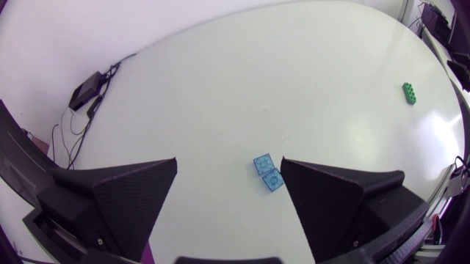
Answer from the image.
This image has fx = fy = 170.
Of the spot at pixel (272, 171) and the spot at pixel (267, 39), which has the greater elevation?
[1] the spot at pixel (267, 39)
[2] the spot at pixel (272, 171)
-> [2]
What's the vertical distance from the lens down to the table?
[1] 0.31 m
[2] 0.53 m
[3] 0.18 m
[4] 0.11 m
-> [1]
